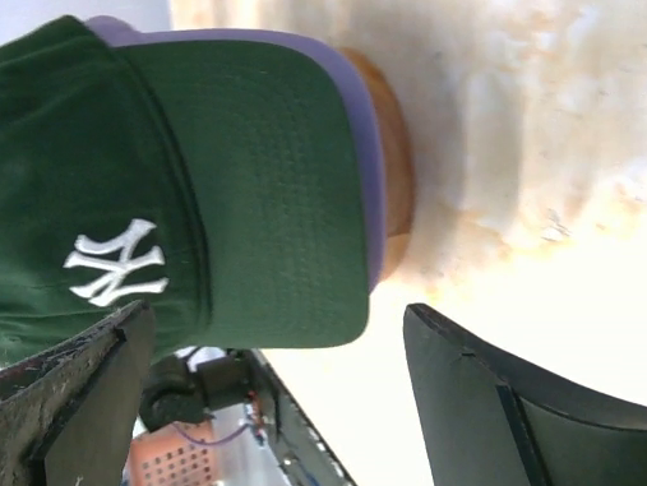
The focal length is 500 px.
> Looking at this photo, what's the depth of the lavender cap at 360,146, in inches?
approximately 7.6 in
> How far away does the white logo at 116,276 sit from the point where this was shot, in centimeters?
approximately 20.0 cm
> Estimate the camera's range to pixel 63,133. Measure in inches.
approximately 7.6 in
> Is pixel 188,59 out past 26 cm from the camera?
nope
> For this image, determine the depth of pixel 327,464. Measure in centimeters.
approximately 45.5 cm
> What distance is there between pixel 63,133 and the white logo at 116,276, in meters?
approximately 0.061 m
